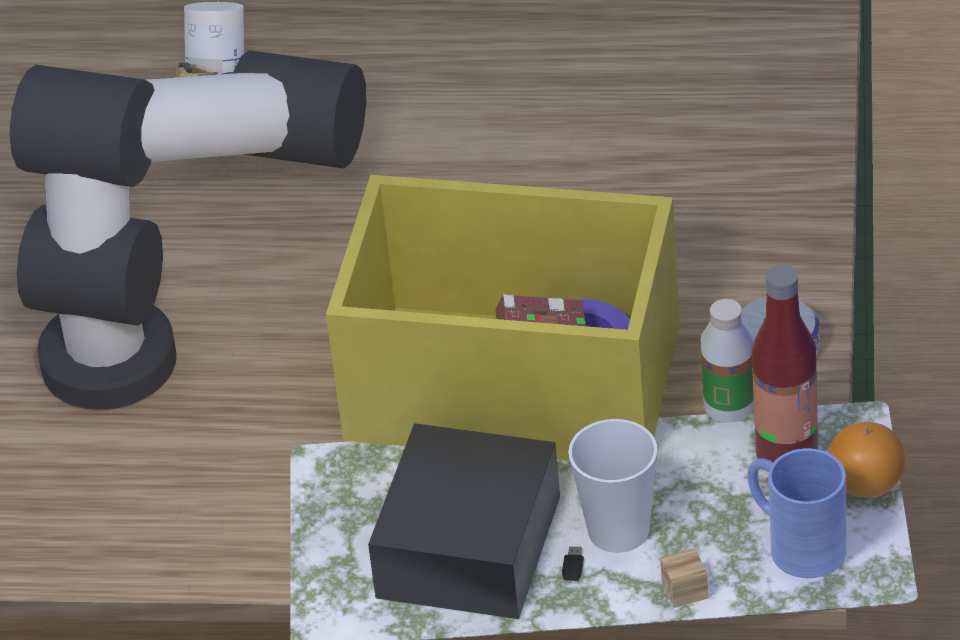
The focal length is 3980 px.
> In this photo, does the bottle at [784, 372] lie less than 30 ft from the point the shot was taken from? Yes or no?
Yes
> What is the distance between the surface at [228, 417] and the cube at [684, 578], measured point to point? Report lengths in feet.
1.7
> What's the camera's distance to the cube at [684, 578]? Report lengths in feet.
12.0
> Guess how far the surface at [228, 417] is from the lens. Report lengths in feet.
12.8
